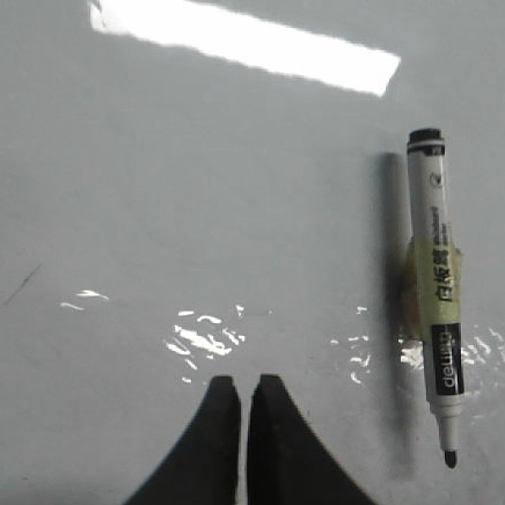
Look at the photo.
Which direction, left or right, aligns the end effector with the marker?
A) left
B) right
B
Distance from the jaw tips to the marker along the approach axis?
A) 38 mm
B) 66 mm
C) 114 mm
C
